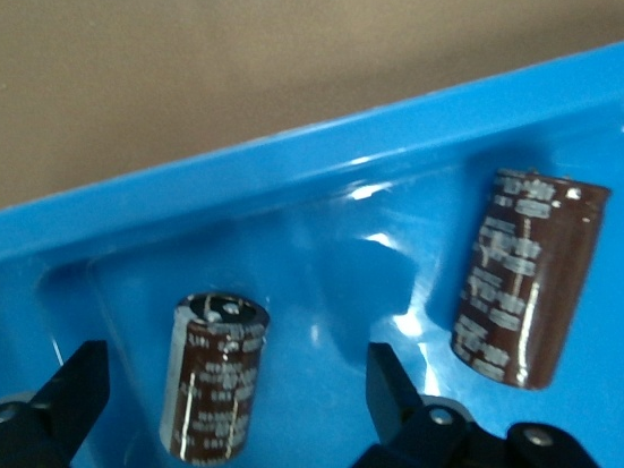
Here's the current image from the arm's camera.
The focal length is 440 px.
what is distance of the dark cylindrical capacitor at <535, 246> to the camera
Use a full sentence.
The distance from the camera to the dark cylindrical capacitor at <535, 246> is 120 mm.

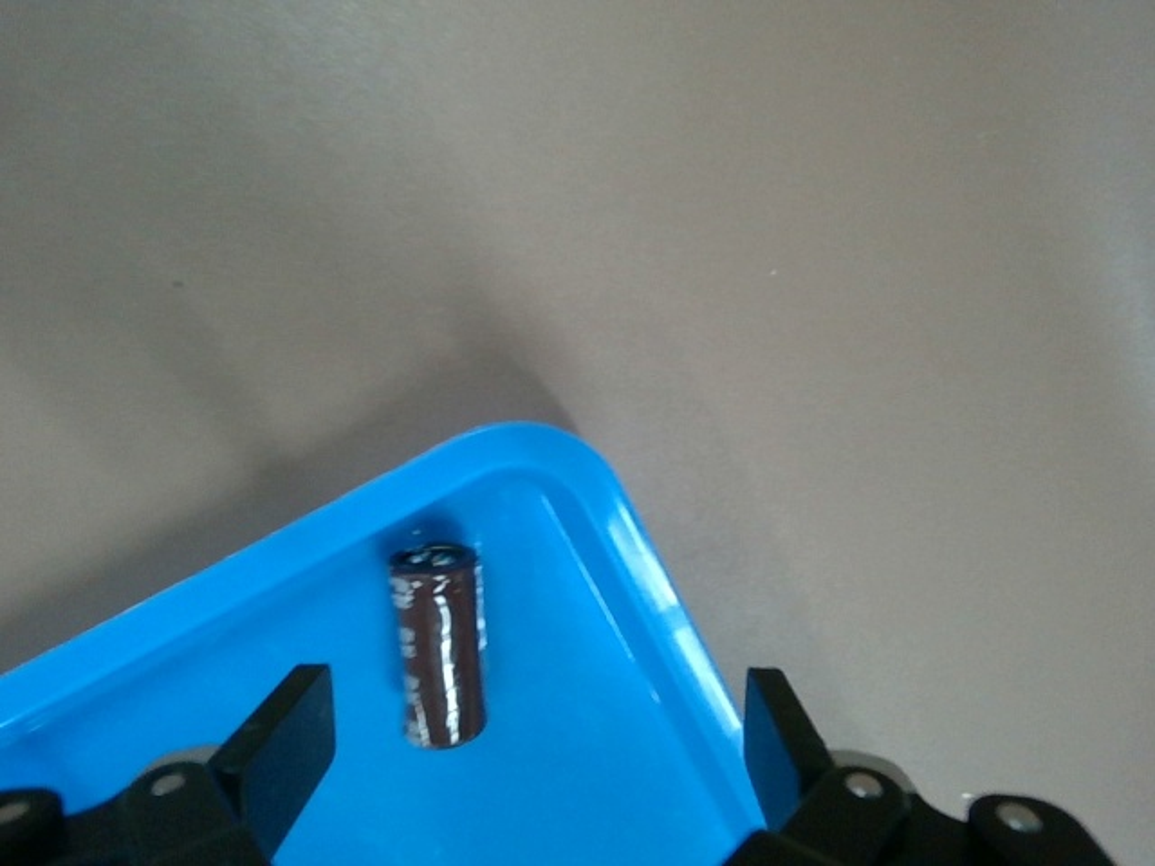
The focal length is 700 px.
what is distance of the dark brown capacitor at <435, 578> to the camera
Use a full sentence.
The distance from the camera to the dark brown capacitor at <435, 578> is 214 mm.

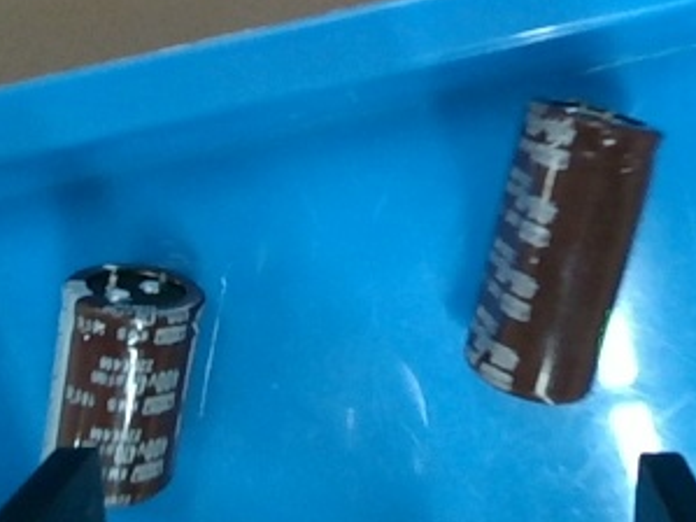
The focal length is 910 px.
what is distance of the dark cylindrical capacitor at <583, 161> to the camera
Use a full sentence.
The distance from the camera to the dark cylindrical capacitor at <583, 161> is 181 mm.

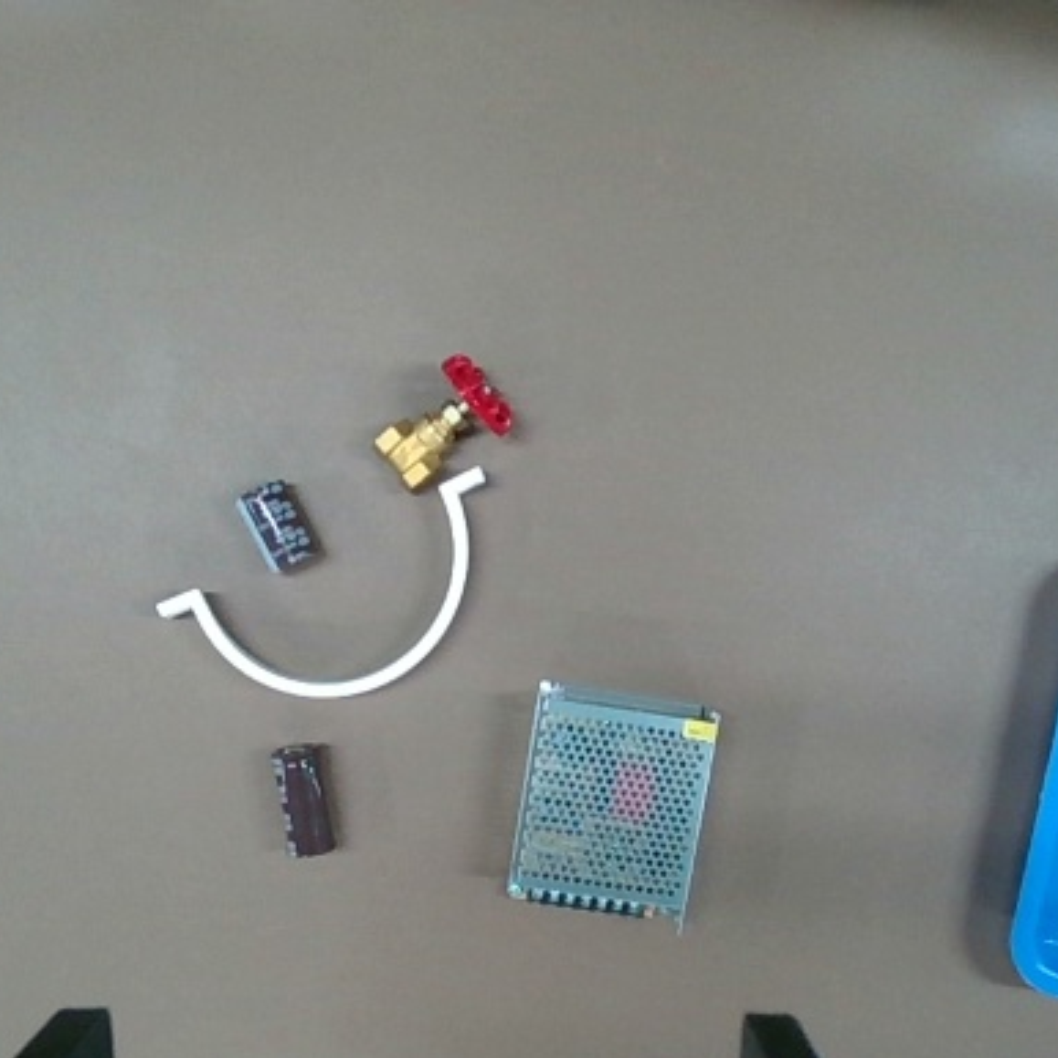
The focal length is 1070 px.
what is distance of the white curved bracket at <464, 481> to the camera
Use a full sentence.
The distance from the camera to the white curved bracket at <464, 481> is 592 mm.

